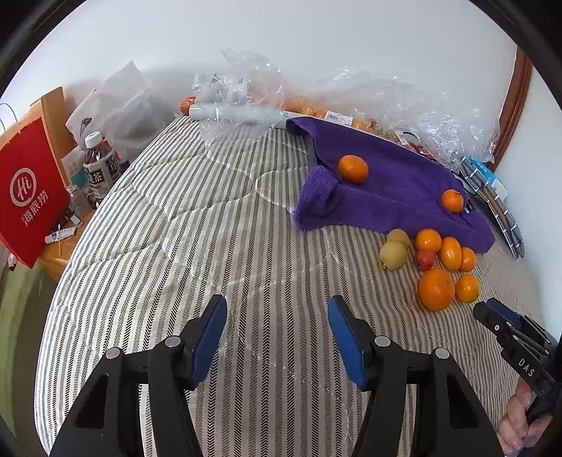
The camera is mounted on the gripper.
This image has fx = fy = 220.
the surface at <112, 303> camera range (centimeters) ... 12.0
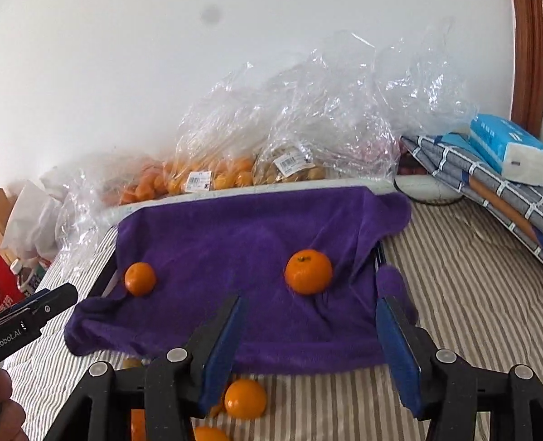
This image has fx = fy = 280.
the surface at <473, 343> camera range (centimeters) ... 17.4
